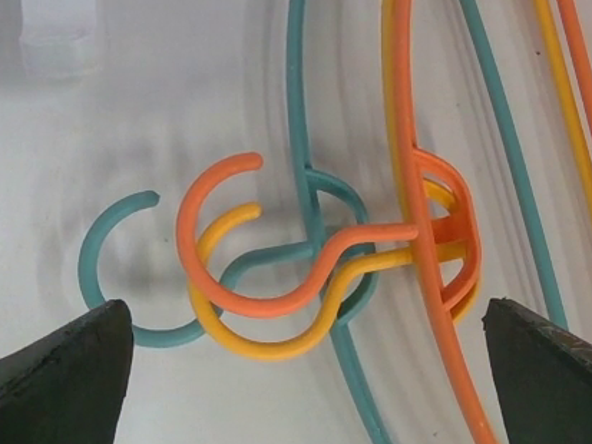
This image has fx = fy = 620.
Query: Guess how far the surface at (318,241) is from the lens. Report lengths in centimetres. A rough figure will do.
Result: About 25cm.
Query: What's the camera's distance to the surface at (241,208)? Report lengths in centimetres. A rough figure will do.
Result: About 24cm.
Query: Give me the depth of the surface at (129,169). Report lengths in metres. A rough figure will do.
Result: About 0.26m.
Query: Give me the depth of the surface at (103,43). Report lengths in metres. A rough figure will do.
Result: About 0.27m.
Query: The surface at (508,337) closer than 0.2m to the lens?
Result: Yes.
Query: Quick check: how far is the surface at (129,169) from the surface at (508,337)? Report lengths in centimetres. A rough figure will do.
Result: About 18cm.
